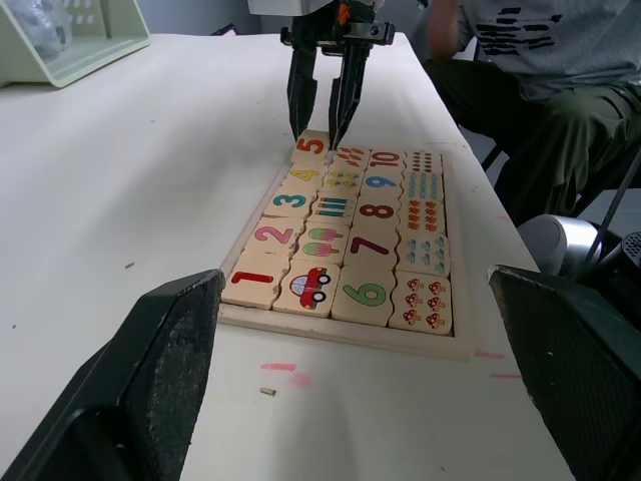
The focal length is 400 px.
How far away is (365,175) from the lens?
288 millimetres

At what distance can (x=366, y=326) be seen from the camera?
0.593 ft

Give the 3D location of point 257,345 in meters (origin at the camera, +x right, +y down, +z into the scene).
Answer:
(-0.028, 0.047, 0.176)

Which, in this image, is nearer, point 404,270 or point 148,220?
point 404,270

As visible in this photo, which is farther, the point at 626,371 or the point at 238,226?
the point at 238,226

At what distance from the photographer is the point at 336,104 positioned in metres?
0.304

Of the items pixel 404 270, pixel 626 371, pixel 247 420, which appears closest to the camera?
pixel 626 371

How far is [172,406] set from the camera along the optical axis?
0.226 ft

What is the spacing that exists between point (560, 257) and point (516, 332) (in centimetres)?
34.4

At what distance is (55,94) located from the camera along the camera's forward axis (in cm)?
46.7

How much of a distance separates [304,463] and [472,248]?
0.492 feet

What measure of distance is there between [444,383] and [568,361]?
9.5 centimetres

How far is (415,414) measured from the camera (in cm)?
15.0

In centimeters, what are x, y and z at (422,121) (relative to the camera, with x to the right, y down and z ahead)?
(9.9, -11.6, 38.2)

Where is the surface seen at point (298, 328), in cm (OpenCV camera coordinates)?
(-1.0, 4.0, 18.1)

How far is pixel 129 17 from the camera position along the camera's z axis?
2.069 feet

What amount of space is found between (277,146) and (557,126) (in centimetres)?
72.7

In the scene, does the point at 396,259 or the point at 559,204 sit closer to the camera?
the point at 396,259

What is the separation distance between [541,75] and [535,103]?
0.066 meters

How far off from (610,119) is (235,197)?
886mm

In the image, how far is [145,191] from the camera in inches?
11.24

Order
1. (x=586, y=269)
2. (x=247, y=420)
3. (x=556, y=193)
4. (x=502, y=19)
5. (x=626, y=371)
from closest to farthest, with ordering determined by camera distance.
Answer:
(x=626, y=371) → (x=247, y=420) → (x=586, y=269) → (x=556, y=193) → (x=502, y=19)

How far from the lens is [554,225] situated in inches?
15.65
